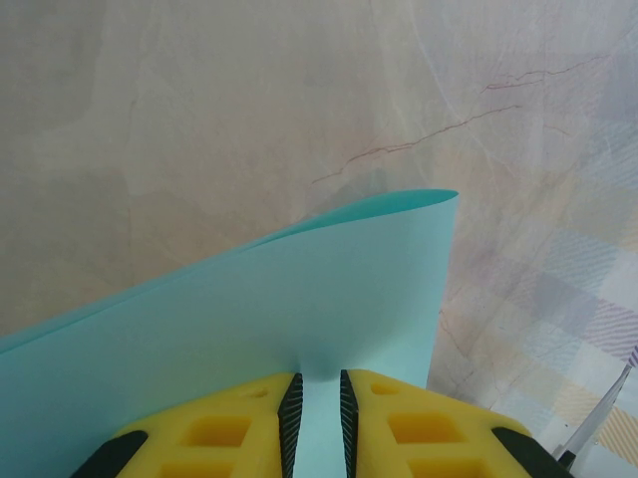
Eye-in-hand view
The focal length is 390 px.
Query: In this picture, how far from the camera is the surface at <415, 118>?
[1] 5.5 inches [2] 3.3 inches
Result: 2
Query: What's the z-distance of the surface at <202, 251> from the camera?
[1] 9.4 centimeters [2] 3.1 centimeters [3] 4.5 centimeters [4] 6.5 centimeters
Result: 4
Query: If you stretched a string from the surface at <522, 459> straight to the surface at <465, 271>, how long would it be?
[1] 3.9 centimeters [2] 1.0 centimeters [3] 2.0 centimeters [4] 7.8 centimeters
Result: 4
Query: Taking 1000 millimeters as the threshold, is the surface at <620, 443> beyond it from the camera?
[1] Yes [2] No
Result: 2
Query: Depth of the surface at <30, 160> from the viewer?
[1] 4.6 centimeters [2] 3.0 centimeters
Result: 1
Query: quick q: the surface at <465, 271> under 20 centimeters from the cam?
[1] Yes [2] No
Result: 1
